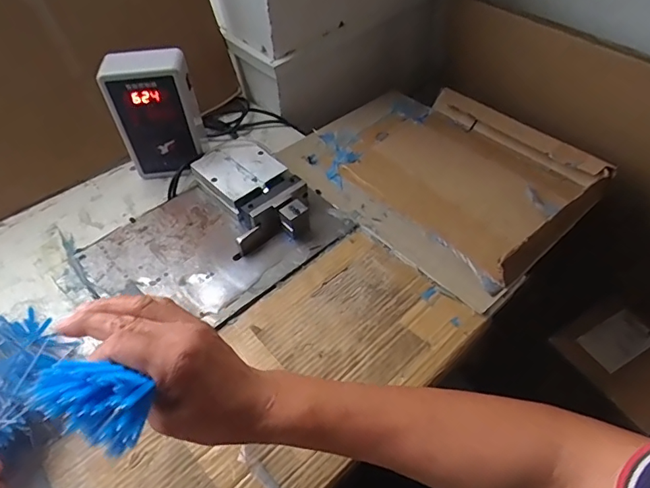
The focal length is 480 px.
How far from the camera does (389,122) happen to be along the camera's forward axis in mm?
832

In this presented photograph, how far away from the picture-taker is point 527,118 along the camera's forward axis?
899 millimetres

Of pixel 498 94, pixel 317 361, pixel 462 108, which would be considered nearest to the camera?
pixel 317 361

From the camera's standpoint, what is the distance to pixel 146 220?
2.269ft

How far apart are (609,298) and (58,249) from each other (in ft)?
3.031

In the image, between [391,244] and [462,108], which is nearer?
[391,244]

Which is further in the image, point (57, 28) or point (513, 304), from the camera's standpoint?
point (513, 304)

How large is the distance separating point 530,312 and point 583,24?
0.530m

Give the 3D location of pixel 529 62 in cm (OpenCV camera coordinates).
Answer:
(33.6, -29.7, 78.8)

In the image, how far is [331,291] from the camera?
1.976 feet

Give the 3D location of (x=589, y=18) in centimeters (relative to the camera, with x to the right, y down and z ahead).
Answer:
(37.6, -32.0, 68.2)

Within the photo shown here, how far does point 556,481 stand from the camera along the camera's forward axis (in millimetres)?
340

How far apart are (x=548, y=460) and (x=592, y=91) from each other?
1.951ft

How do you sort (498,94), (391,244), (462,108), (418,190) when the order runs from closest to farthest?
(391,244)
(418,190)
(462,108)
(498,94)

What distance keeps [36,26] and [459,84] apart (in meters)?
0.730

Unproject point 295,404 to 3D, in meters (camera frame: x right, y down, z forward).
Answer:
(-0.022, 0.120, 0.357)

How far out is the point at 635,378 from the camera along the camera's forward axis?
2.726ft

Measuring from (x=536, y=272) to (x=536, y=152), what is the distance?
0.845 ft

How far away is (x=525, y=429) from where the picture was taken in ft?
1.180

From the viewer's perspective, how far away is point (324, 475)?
1.512 feet

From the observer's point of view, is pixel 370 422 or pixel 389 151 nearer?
pixel 370 422

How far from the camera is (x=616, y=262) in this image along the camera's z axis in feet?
2.678
